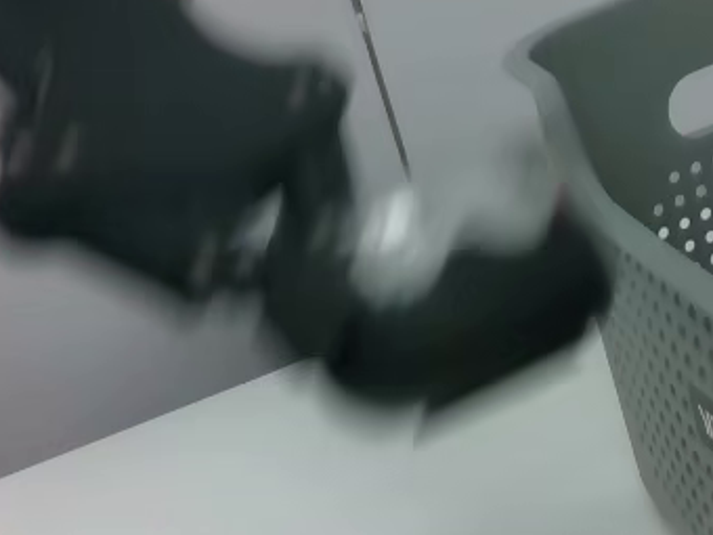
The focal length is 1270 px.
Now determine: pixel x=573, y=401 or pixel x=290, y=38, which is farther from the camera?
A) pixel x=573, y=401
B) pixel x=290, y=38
B
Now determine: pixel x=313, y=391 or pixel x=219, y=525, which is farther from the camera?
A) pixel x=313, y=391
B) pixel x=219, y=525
A
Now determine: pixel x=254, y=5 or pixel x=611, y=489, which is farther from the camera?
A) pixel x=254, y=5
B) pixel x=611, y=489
A
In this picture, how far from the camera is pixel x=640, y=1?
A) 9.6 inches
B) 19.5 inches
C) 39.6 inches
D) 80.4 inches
B
